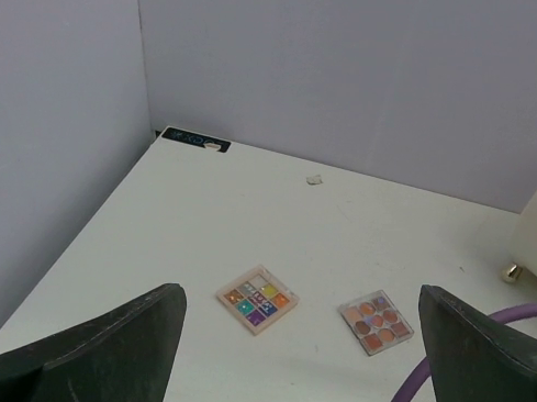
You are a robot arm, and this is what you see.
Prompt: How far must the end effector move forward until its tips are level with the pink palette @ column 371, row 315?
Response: About 187 mm

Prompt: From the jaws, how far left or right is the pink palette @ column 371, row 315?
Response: 72 mm right

